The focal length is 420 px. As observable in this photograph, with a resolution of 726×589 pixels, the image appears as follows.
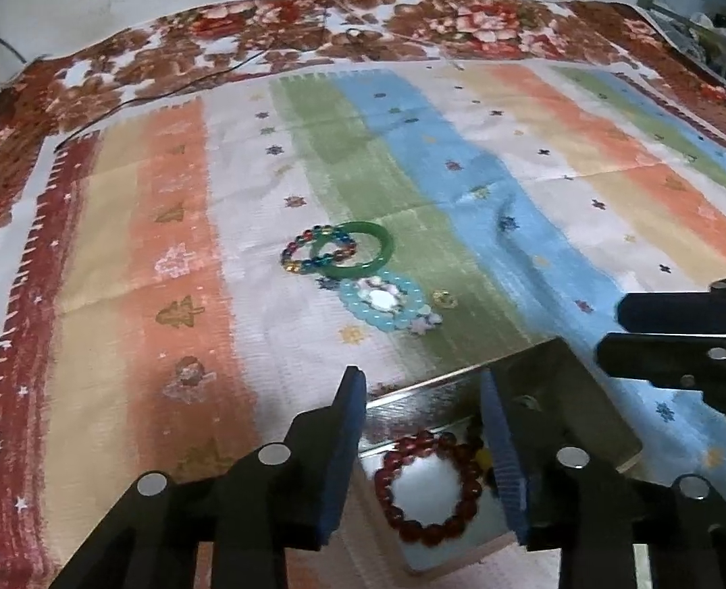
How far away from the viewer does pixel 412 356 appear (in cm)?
30.7

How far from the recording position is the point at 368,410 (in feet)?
0.70

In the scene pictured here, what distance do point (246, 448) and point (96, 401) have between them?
136 millimetres

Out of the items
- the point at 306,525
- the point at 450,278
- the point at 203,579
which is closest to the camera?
the point at 306,525

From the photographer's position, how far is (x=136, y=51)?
731 millimetres

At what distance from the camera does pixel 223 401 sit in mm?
275

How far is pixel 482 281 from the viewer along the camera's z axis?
14.02 inches

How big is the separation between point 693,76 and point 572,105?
626 mm

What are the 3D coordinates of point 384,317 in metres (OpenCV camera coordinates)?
(0.017, 0.018, 0.329)

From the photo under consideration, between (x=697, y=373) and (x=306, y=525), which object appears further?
(x=697, y=373)

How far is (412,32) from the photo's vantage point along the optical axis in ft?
2.74

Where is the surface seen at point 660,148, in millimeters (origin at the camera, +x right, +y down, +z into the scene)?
(513, -258, 556)

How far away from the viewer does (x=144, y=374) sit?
0.29 m

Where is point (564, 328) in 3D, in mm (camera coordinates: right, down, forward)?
(164, 30, 312)

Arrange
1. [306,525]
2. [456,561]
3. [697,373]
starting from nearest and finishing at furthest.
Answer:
1. [306,525]
2. [697,373]
3. [456,561]

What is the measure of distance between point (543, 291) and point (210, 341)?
28.3 centimetres

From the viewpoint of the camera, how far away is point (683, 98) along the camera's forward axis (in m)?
0.77

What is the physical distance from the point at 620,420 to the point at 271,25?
3.325 ft

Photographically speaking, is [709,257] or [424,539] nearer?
[424,539]

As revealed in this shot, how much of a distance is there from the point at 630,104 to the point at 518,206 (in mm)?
570

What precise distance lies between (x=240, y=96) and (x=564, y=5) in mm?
1028

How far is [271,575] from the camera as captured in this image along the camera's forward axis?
0.05 metres

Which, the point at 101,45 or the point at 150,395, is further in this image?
the point at 101,45
